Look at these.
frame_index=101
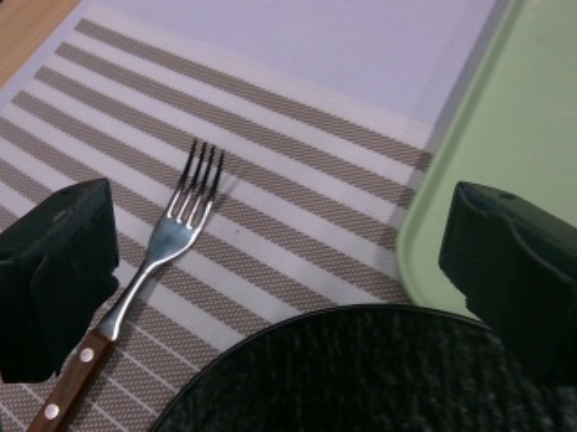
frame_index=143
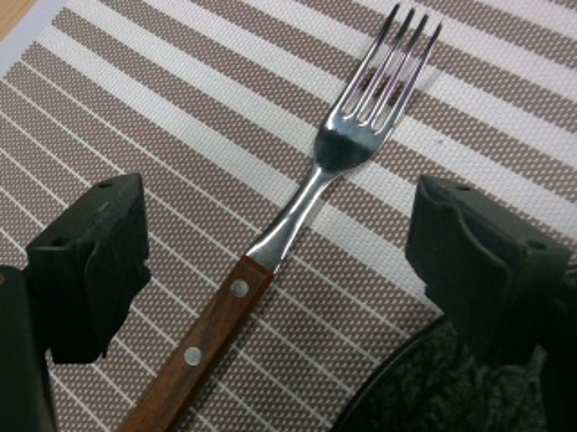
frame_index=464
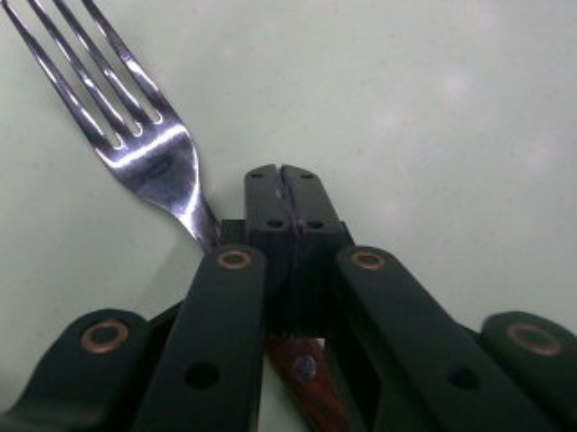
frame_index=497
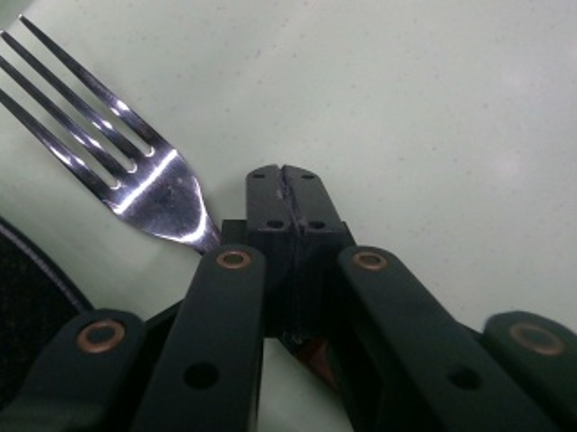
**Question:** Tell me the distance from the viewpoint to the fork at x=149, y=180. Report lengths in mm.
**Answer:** 106 millimetres.

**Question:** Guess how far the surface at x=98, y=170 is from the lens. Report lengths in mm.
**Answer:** 105 millimetres.

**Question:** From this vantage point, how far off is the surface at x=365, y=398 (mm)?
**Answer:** 69 millimetres.

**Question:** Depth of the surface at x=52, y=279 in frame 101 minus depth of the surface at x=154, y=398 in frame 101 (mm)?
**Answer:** -102 millimetres.

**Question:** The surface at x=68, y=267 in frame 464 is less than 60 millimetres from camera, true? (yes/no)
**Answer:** No.

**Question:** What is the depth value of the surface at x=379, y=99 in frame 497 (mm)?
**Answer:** 120 millimetres.

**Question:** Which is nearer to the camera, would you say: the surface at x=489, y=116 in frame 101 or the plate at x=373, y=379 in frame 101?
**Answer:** The plate at x=373, y=379 in frame 101.

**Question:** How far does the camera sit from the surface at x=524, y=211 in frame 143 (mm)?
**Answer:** 140 millimetres.

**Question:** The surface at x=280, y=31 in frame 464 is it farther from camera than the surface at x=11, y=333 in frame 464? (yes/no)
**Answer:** Yes.

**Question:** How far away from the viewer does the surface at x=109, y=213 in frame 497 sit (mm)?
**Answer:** 105 millimetres.

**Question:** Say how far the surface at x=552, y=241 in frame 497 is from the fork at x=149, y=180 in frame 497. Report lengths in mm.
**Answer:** 119 millimetres.

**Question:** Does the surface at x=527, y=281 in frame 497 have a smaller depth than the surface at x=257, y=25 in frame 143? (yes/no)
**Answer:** Yes.

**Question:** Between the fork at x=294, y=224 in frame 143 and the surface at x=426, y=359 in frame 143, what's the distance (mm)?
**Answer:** 62 millimetres.

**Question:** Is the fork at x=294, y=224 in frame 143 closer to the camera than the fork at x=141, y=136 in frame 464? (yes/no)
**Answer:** No.

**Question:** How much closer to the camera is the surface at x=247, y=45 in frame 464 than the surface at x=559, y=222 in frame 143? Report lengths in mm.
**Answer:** 22 millimetres.

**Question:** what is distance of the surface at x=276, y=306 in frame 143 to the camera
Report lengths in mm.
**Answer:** 140 millimetres.

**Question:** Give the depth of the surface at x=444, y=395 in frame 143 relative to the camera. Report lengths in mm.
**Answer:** 113 millimetres.

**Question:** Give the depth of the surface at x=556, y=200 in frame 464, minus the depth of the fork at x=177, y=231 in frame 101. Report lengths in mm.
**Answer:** -74 millimetres.

